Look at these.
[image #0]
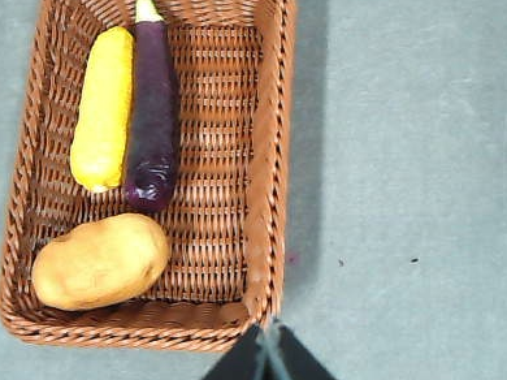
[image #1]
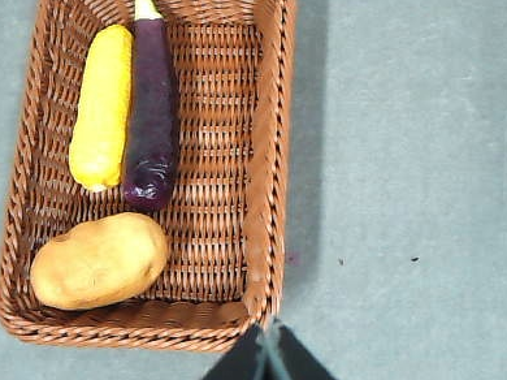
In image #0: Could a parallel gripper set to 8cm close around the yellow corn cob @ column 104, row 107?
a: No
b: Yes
b
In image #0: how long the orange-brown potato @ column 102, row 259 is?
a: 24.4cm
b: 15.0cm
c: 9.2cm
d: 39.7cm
c
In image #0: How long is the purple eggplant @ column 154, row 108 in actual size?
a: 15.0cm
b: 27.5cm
a
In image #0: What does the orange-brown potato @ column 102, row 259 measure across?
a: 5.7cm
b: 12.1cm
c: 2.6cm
a
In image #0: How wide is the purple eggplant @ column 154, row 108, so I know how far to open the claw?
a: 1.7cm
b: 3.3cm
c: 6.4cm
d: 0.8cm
b
